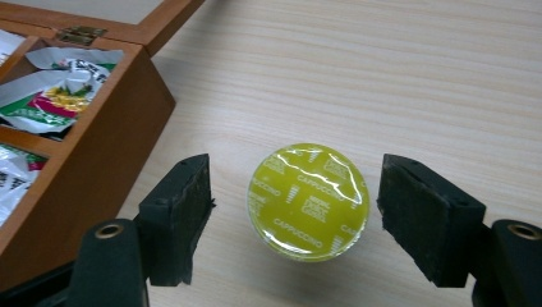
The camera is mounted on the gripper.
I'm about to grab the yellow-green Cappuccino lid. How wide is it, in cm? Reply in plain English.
Probably around 5.2 centimetres.

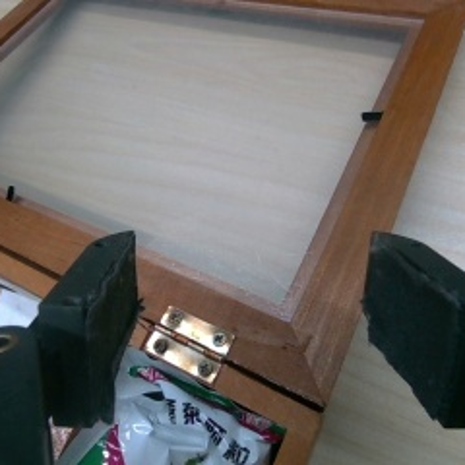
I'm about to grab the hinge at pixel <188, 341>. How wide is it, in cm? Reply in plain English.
Probably around 1.5 centimetres.

